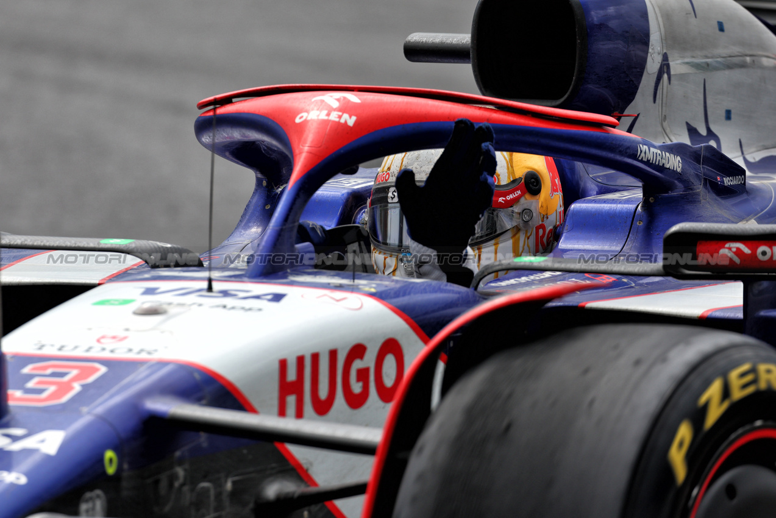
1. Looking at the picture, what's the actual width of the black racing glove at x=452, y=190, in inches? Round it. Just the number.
5
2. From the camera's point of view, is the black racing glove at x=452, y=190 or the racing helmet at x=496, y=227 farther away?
racing helmet
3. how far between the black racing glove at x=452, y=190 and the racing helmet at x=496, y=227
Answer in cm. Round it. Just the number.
32
